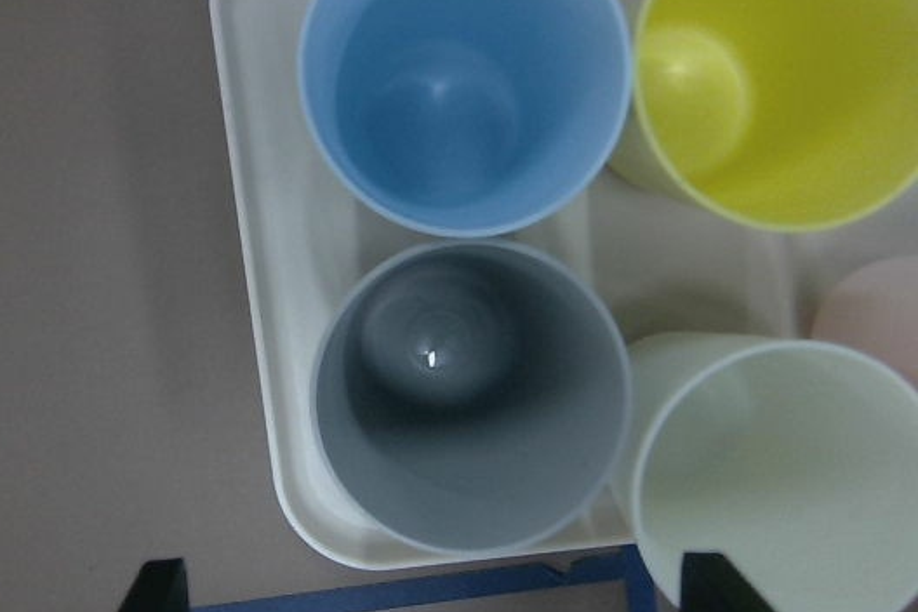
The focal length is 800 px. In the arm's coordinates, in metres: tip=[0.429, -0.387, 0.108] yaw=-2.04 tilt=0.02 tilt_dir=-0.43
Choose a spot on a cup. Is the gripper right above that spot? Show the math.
Cup: pixel (473, 397)
Spot straight below the gripper: (415, 492)
Error right in the image ≈ 0.022 m
Error up in the image ≈ 0.012 m
Image right, in the arm's axes = (cos(yaw), sin(yaw)) = (cos(-2.04), sin(-2.04)) = (-0.452, -0.892)
Image up, in the arm's axes = (-sin(yaw), cos(yaw)) = (0.892, -0.452)
Move = error right × image right + error up × image up = 0.022 × (-0.452, -0.892) + 0.012 × (0.892, -0.452) = (0.001, -0.025) m
Goal = tip + move = (0.429, -0.387) + (0.001, -0.025) = (0.430, -0.412) m
Length of the move = √(0.001² + (-0.025)²) = 0.025 m
Lined up (within 0.02 m)? 0.025 ≥ 0.02, so no
